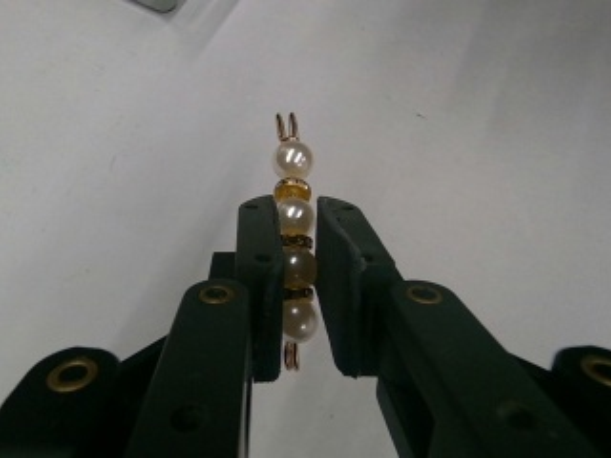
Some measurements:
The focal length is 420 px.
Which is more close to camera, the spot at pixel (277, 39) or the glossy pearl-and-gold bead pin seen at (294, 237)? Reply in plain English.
The glossy pearl-and-gold bead pin seen at (294, 237) is closer.
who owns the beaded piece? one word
Unknown
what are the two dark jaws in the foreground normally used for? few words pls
Gripping and holding objects
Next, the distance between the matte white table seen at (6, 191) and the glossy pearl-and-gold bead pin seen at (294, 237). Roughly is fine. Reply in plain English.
The distance is about 14 centimeters.
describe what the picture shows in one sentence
Two dark gripper jaws are positioned on either side of a short strand of pearly beads with gold-coloured spacers and wire loops, over a plain white surface.
